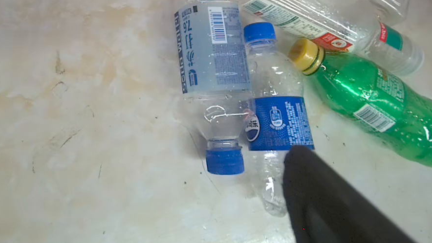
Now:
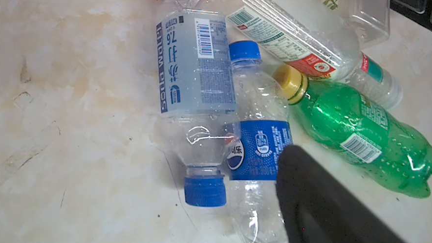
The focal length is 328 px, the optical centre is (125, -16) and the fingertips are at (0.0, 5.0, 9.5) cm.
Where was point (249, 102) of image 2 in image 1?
[264, 80]
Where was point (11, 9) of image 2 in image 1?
[43, 10]
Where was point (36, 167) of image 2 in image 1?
[75, 145]
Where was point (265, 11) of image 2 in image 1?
out of view
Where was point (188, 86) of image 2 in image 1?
[204, 70]
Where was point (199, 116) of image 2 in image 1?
[215, 96]
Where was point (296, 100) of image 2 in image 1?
[312, 71]
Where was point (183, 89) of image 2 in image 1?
[199, 73]
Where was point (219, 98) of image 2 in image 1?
[234, 79]
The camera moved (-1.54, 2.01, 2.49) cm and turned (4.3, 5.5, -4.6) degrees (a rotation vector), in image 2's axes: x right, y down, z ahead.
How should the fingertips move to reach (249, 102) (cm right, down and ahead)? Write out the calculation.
Same point in image 1: (264, 80)
Lens distortion: small
Corrected for the turn = (264, 80) rotated by (-4.3, -5.5, 4.6) degrees = (222, 113)
Parallax in x = 222 - 249 = -27 px
Pixels from centre = 222 - 125 = 97 px
Depth = (focal length · move right - pixels from centre · move ahead) / parallax = (328 · (-1.54) - 97 · 2.49) / (-27) = (-505.12 - 241.53) / (-27) = -746.65 / (-27) = 27.7 cm
Right of the camera ≈ 10.5 cm
Down from the camera ≈ 9.3 cm
From the fingertips = (right, down, depth) - fingertips = (10.5, 9.3, 27.7) - (0.0, 5.0, 9.5) = (10.5, 4.3, 18.2) cm
Would the fingertips close on that exact spot? no
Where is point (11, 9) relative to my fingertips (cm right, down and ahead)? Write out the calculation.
Same point in image 1: (43, 10)
Lens distortion: small
Corrected for the turn = (43, 10) rotated by (-4.3, -5.5, 4.6) degrees = (5, 28)
Parallax in y = 28 - 9 = 19 px
Pixels from centre = 28 - (-16) = 44 px
Depth = (focal length · move down - pixels from centre · move ahead) / parallax = (328 · 2.01 - 44 · 2.49) / 19 = (659.28 - 109.56) / 19 = 549.72 / 19 = 28.9 cm
Right of the camera ≈ -10.0 cm
Down from the camera ≈ 2.0 cm
From the fingertips = (right, down, depth) - fingertips = (-10.0, 2.0, 28.9) - (0.0, 5.0, 9.5) = (-10.0, -3.0, 19.4) cm
Would the fingertips close on that exact spot? no
